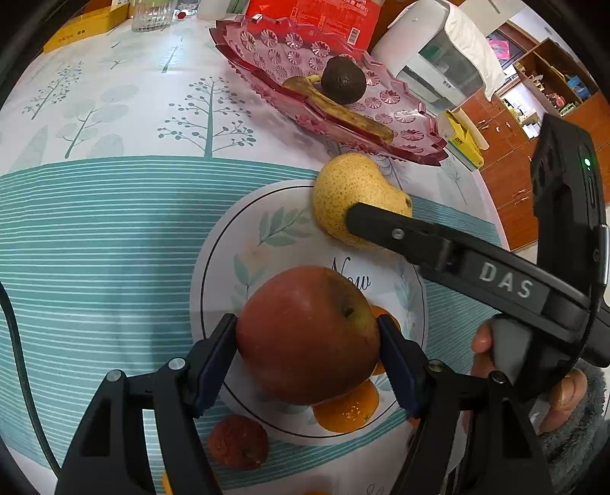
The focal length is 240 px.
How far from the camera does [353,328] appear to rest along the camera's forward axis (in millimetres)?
88

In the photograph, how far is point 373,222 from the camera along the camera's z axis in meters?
0.115

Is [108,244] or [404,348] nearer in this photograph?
[404,348]

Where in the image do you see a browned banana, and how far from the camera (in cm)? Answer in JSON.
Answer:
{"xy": [343, 110], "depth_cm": 17.3}

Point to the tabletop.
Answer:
(95, 229)

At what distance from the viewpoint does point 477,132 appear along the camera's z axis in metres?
0.379

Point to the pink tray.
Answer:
(267, 46)

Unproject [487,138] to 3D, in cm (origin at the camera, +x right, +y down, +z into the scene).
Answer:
(152.9, -100.2, 130.1)

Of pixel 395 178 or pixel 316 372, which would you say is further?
pixel 395 178

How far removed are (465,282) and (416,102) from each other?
30.1 centimetres

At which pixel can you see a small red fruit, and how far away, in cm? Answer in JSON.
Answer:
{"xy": [238, 442], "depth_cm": 8.4}

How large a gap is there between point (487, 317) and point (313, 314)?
0.340m

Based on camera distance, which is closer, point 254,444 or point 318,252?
point 254,444

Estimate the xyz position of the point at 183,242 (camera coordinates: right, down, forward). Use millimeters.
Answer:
(-72, -10, 128)

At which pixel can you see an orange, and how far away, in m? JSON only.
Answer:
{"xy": [349, 409], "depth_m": 0.105}

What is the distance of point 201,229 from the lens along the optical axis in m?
0.136

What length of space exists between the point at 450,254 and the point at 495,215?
591mm

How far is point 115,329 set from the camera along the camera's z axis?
94 millimetres

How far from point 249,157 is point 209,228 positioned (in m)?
0.070

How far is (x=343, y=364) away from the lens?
79 mm

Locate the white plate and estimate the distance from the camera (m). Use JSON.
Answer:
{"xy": [229, 244], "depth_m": 0.141}

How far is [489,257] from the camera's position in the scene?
6.2 cm

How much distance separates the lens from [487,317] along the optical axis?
26.9cm
